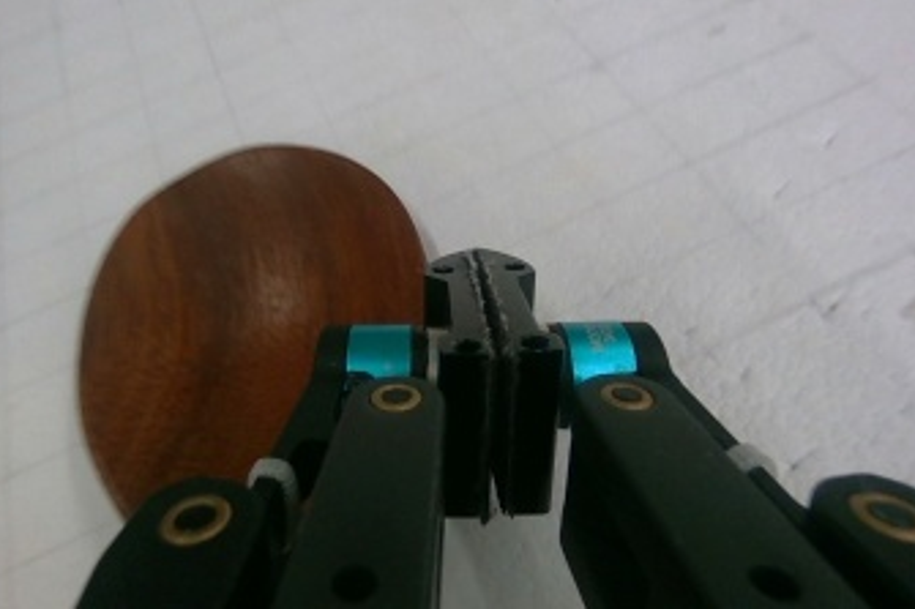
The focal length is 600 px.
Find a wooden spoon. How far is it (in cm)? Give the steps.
Pixel: (269, 249)
Opposite edges: (87, 436), (376, 178)
Size in the image = √((376 - 87)² + (436 - 178)²) = 387 px
True size ≈ 7.7 cm
Distance = focal length × true size / size in the image = 600 × 7.7 / 387 = 11.9 cm
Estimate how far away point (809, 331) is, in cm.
11.2
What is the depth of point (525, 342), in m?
0.07
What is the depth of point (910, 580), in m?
0.04
